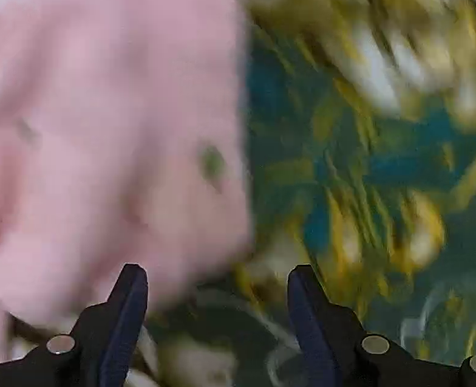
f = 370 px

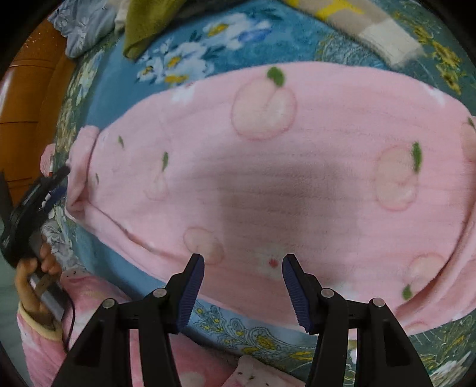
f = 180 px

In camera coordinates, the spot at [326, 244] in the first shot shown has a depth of 7.6 inches.
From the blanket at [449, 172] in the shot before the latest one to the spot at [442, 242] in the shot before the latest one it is 1.5 inches.
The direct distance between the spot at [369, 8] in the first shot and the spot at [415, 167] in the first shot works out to 3.6 inches.
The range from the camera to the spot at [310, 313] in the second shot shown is 2.6 inches.
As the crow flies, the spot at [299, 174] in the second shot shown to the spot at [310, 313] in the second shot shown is 3.8 inches.
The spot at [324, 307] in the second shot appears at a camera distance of 2.6 inches.
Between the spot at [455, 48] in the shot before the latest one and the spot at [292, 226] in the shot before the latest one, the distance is 5.6 inches.
